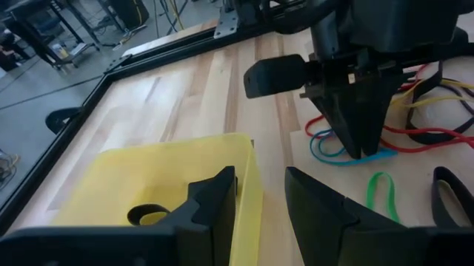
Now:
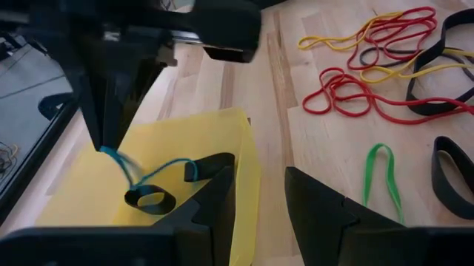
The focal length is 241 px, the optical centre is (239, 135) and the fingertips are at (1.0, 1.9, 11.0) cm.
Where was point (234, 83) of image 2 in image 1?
[238, 107]
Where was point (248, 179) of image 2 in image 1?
[251, 203]
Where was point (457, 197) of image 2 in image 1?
[455, 226]
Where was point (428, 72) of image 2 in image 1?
[426, 102]
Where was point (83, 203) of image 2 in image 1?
[87, 220]
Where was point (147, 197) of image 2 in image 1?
[150, 216]
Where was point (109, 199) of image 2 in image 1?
[113, 216]
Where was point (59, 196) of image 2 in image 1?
[65, 210]
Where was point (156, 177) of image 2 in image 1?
[159, 197]
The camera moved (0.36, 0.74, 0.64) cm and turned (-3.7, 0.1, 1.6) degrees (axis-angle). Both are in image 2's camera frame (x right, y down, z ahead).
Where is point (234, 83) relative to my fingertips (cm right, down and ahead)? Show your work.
Same point in image 1: (238, 107)
Lens distortion: small
Corrected for the turn = (238, 107) rotated by (3.7, -0.1, -1.6) degrees = (237, 91)
Parallax in y = 91 - 83 = 8 px, too small to triangulate
Depth by eye: about 33.9 cm
Right of the camera = (x - centre x) * depth / focal length = (234 - 239) * 33.9 / 241 = -0.7 cm
Down from the camera = (y - centre y) * depth / focal length = (83 - 135) * 33.9 / 241 = -7.3 cm
From the fingertips = (right, down, depth) - fingertips = (-0.7, -7.3, 33.9) - (1.0, 1.9, 11.0) = (-1.7, -9.2, 22.9) cm
Would closing now pinch that exact spot? no
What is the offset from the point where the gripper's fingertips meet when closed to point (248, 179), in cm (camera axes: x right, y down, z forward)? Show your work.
Same point in image 1: (251, 203)
Lens distortion: small
Corrected for the turn = (251, 203) rotated by (3.7, -0.1, -1.6) degrees = (252, 186)
Parallax in y = 186 - 179 = 7 px, too small to triangulate
Depth by eye: about 19.6 cm
Right of the camera = (x - centre x) * depth / focal length = (248 - 239) * 19.6 / 241 = 0.7 cm
Down from the camera = (y - centre y) * depth / focal length = (179 - 135) * 19.6 / 241 = 3.6 cm
From the fingertips = (right, down, depth) - fingertips = (0.7, 3.6, 19.6) - (1.0, 1.9, 11.0) = (-0.3, 1.7, 8.6) cm
Would closing now pinch that exact spot? no
